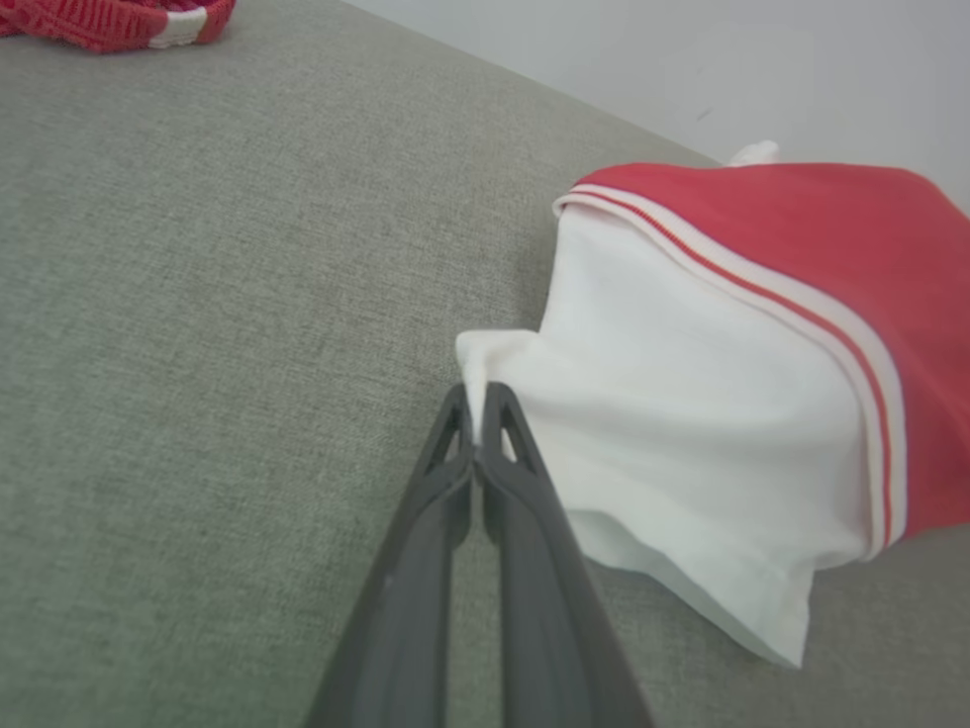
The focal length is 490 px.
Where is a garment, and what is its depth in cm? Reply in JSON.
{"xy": [809, 387], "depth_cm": 12.8}
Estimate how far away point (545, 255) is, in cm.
19.0
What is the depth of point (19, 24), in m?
0.163
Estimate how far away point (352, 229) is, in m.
0.164
